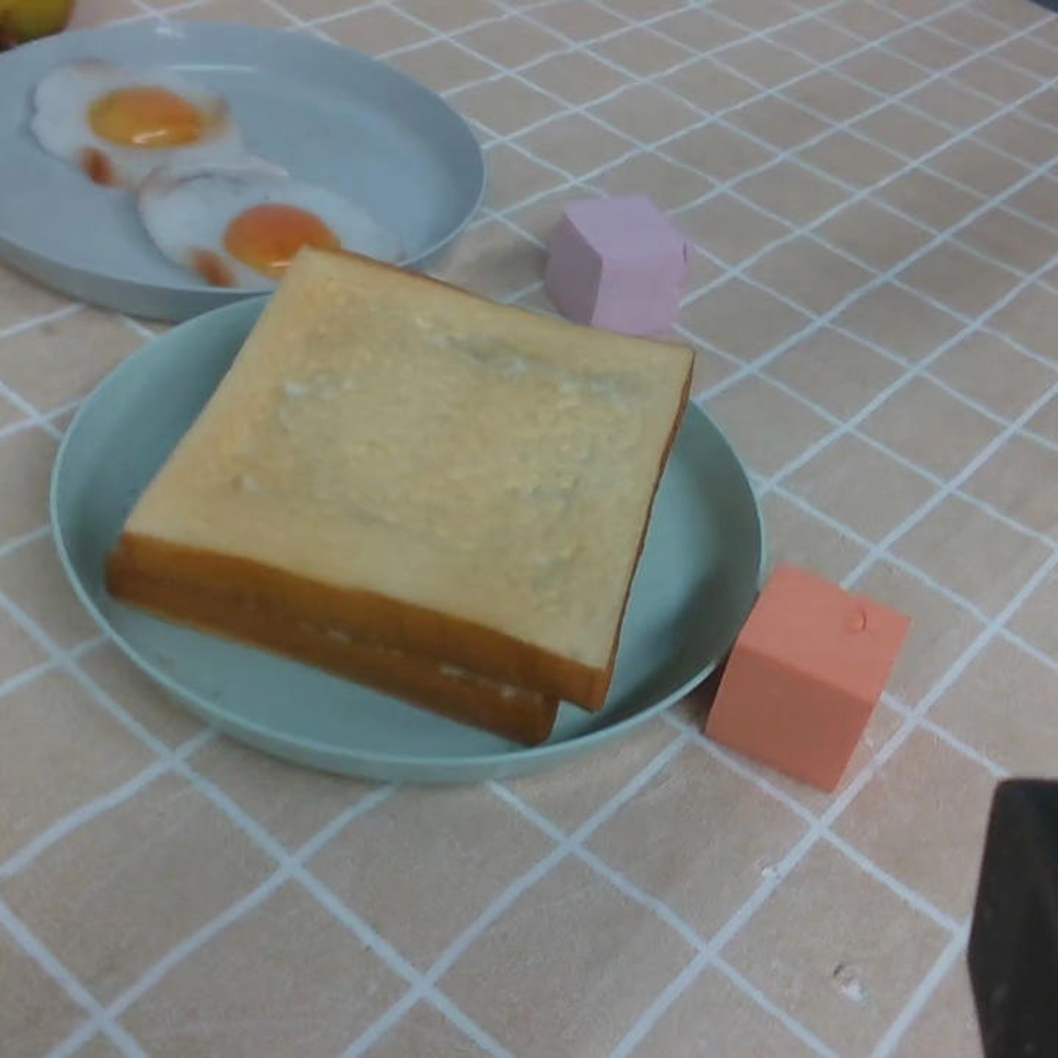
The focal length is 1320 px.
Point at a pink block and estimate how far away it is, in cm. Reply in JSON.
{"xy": [614, 252], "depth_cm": 43.5}
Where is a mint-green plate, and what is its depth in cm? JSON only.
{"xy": [321, 722], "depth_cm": 31.5}
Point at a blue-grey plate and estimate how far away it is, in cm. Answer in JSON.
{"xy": [366, 137], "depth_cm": 52.4}
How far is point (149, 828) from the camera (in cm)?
29.1
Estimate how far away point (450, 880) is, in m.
0.293
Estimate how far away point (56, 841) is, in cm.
28.5
